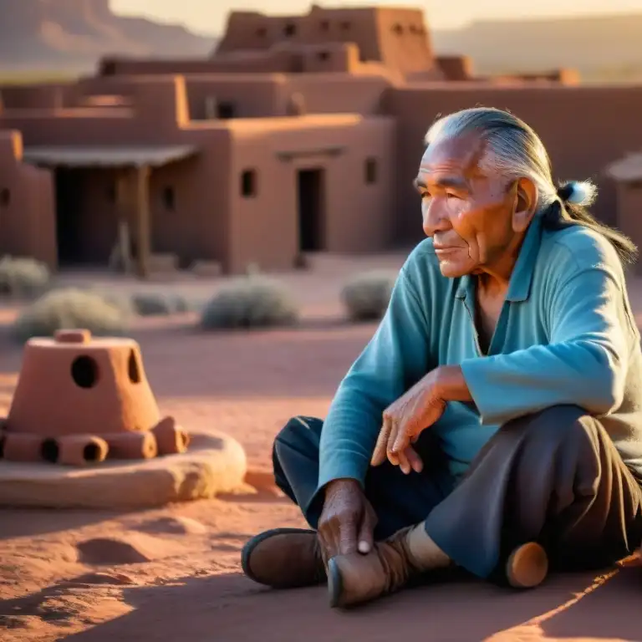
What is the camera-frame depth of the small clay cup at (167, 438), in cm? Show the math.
Edges: (165, 416), (175, 453)
Physical size parallel to the image plane ≈ 18.3 cm
Size in the image = √((175 − 165)² + (453 − 416)²) = 38 px
Focal length ≈ 1570 px
Distance from the camera = focal length × physical size ÷ size in the image = 1570 × 18.3 ÷ 38 = 756.1 cm
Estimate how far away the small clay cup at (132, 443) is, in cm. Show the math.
Edges: (107, 445), (156, 443)
Physical size parallel to the image plane ≈ 22.7 cm
Size in the image = √((156 − 107)² + (445 − 443)²) = 49 px
Distance from the camera = focal length × physical size ÷ size in the image = 1570 × 22.7 ÷ 49 = 727.3 cm
